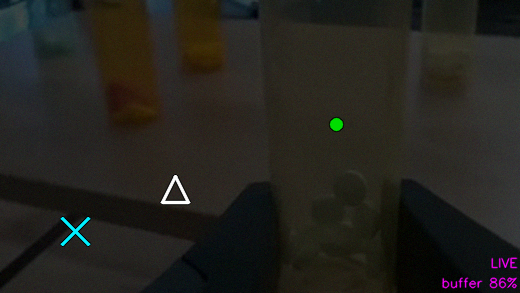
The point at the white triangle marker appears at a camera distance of 19.7 cm.
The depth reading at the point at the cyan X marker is 43.7 cm.
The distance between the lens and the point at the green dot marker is 9.0 cm.
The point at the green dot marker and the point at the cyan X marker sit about 38.2 cm from each other.
